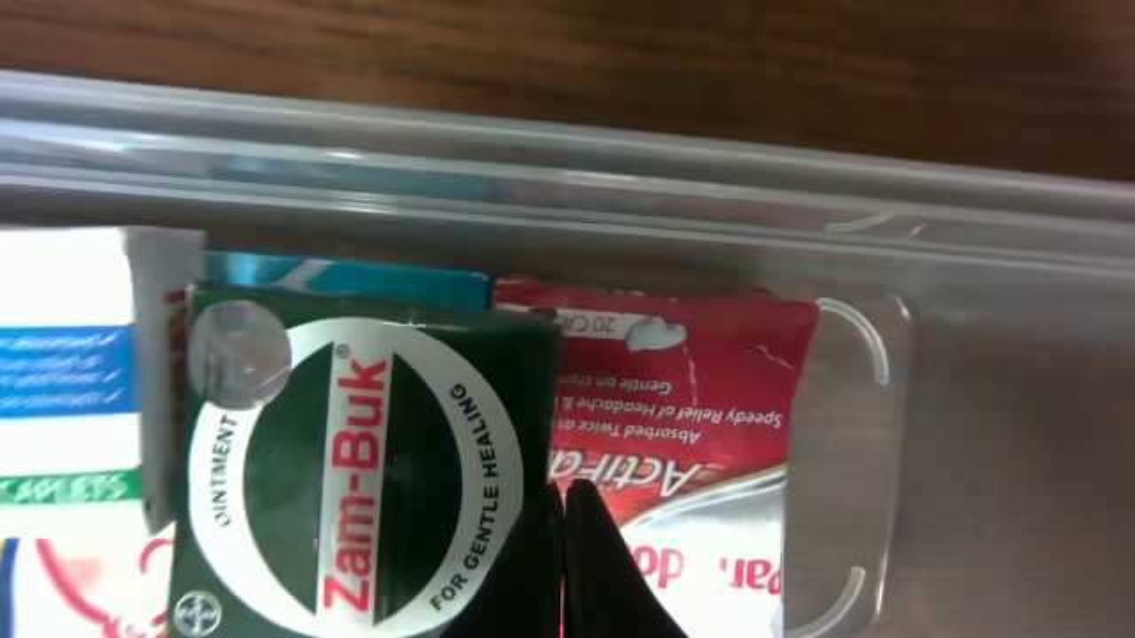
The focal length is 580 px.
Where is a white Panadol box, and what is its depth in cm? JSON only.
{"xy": [93, 280], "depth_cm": 8.8}
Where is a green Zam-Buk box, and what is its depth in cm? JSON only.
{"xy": [364, 498], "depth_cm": 10.3}
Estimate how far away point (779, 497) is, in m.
0.120
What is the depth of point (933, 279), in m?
0.165
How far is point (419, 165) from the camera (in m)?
0.150
